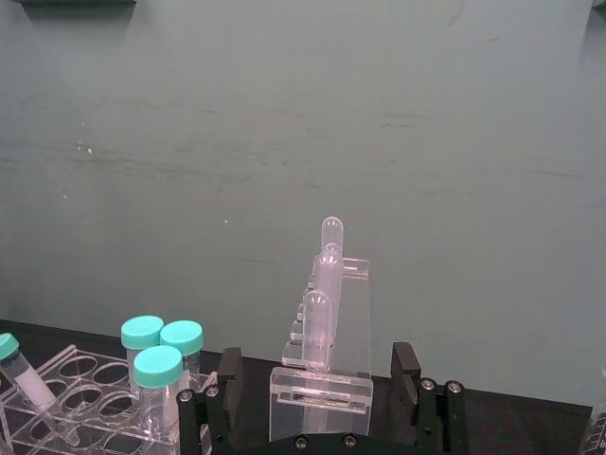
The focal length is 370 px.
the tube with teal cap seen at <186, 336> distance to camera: 0.301m
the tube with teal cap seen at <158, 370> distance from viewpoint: 0.261m
